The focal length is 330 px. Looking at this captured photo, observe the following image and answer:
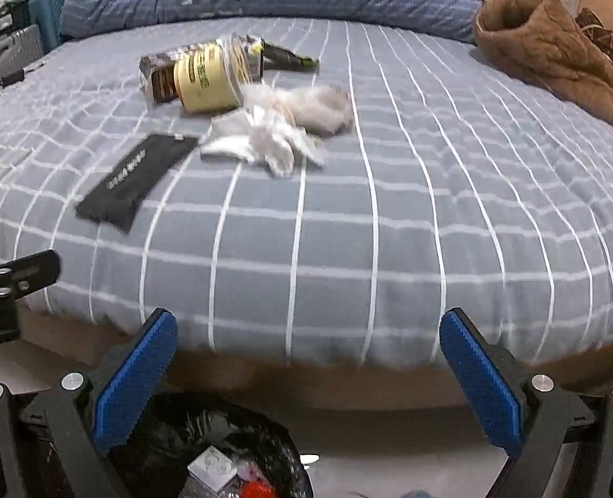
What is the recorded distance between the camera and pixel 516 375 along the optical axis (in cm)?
6.9

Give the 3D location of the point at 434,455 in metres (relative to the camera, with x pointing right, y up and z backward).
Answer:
(0.249, -0.415, -0.519)

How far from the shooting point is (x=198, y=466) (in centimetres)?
46.0

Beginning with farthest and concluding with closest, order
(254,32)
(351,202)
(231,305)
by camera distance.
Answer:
(254,32), (351,202), (231,305)

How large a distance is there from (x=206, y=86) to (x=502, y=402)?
33.2cm

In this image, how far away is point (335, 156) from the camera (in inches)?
10.08

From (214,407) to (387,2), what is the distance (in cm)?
102.3

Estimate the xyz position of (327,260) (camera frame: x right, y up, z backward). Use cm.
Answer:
(1.3, -0.7, -19.7)

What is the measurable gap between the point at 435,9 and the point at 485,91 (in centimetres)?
52.5

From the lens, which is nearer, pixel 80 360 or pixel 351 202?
pixel 351 202

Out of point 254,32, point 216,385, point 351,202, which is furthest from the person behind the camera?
point 254,32

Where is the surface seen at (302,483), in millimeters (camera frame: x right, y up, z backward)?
(-6, -271, -305)

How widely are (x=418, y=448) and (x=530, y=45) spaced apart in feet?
2.777

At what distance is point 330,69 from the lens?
1.406ft

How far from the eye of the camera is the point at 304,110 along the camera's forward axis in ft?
0.831

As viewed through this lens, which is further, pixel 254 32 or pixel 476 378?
pixel 254 32

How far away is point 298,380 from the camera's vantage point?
0.287 m

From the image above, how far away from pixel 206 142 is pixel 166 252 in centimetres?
12.4

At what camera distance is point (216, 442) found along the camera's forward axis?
468mm

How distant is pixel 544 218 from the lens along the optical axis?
22.5cm

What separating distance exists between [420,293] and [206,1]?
1017mm

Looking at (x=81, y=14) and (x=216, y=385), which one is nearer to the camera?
(x=216, y=385)

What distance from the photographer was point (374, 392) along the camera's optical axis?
12.12 inches
